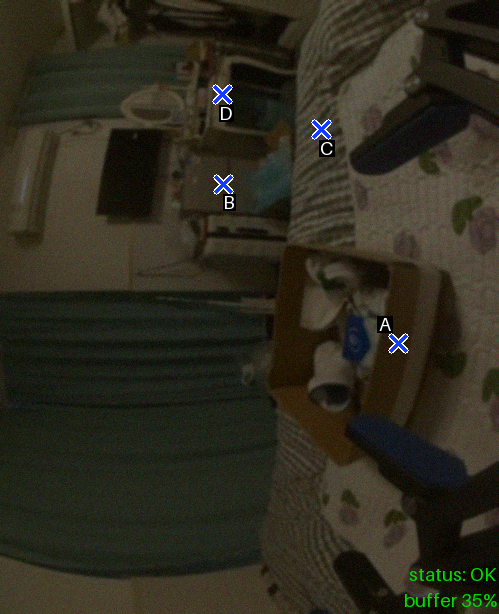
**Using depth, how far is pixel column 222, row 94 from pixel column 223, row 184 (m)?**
approx 0.70 meters

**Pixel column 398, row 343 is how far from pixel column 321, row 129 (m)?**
Approximately 0.41 meters.

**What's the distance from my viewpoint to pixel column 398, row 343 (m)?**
Around 0.23 meters.

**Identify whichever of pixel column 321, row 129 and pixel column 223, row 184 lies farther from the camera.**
That's pixel column 223, row 184.

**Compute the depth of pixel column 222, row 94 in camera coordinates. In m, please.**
1.62 meters or so.

